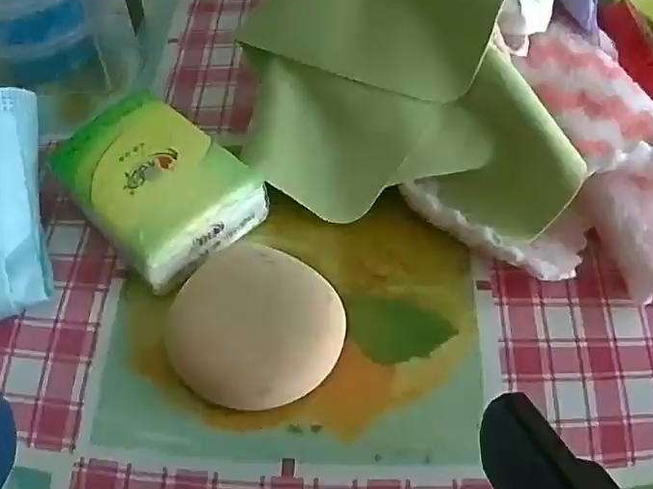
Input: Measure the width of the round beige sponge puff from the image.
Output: 4.8 centimetres
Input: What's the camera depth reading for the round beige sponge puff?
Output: 16.1 centimetres
